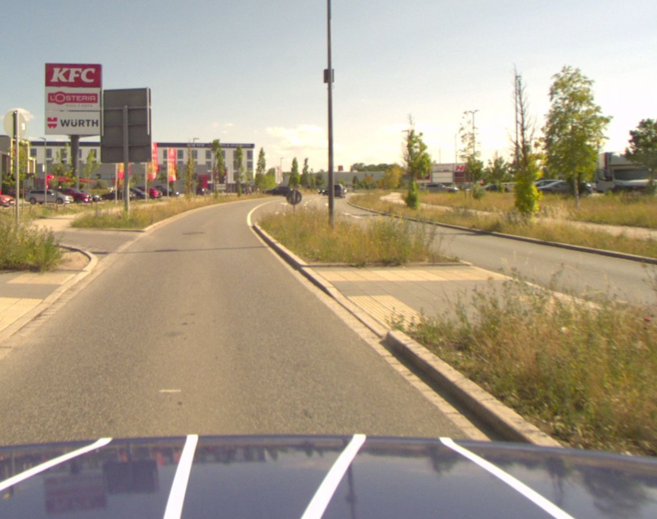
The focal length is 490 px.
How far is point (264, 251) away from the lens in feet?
40.7

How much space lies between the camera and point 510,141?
59.5 ft

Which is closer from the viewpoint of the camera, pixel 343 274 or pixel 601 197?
pixel 343 274

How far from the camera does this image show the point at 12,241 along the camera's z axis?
767 centimetres

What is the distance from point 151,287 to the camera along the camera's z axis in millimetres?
7888

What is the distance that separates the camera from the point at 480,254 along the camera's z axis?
13699mm

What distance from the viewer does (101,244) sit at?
43.1 feet

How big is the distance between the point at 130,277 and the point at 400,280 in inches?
186

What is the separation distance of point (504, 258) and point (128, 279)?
28.4 ft

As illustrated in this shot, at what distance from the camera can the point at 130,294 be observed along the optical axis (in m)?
7.39

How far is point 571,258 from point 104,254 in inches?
434

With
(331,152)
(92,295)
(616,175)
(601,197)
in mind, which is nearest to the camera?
(92,295)

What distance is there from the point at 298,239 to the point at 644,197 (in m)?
26.6

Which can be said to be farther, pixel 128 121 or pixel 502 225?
pixel 128 121

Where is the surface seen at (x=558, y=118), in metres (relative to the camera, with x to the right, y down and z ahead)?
(10.53, -6.99, 27.17)

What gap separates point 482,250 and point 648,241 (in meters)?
4.65

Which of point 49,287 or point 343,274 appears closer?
point 49,287

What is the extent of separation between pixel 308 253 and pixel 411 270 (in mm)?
2473

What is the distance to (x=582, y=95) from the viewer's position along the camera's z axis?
26640mm

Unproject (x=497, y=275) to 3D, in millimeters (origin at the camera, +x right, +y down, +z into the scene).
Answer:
(2845, 220, 10306)

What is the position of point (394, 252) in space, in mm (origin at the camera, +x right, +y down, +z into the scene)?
(1031, -146, 9625)

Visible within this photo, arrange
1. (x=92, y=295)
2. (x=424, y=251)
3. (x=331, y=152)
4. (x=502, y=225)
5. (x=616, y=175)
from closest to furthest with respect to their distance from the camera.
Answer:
1. (x=92, y=295)
2. (x=424, y=251)
3. (x=331, y=152)
4. (x=502, y=225)
5. (x=616, y=175)

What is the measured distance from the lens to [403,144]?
2850 cm
